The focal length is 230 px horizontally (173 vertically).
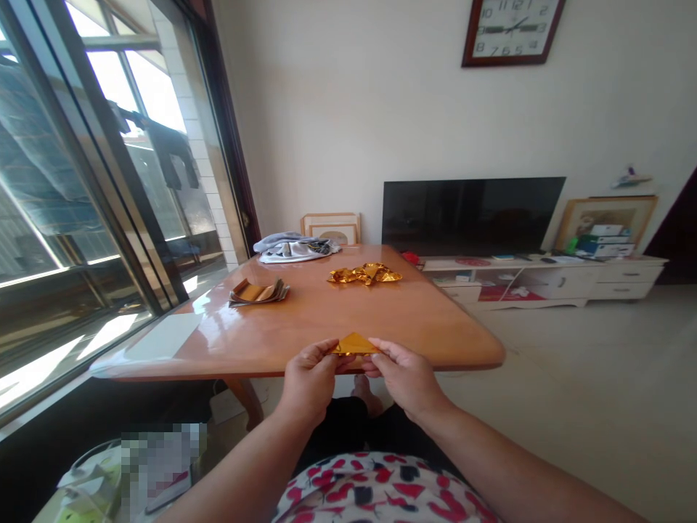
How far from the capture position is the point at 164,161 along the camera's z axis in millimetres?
2401

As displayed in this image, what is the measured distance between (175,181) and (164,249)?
2.220m

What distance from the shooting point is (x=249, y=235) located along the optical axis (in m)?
1.709

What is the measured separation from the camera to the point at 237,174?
60.41 inches

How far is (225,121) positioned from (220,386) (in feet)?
6.507

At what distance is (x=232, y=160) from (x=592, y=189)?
2.627 m

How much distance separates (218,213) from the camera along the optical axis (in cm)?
170.6

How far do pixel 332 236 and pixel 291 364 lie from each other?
1.755 metres

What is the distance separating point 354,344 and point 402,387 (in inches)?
4.62

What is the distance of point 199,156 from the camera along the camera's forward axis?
150.5 centimetres

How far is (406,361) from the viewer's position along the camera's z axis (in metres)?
0.319

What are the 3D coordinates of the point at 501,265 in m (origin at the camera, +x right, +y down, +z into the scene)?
(1.148, 0.042, 1.773)

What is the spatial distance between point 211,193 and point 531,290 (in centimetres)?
267.5

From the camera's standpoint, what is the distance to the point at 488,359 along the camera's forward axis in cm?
42.9

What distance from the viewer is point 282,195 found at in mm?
1942

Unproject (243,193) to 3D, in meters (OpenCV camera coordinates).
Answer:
(-0.730, -0.619, 1.602)

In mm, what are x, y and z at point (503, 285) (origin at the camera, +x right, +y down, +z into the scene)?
(1294, 264, 1978)

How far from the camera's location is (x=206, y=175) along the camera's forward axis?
1568 mm
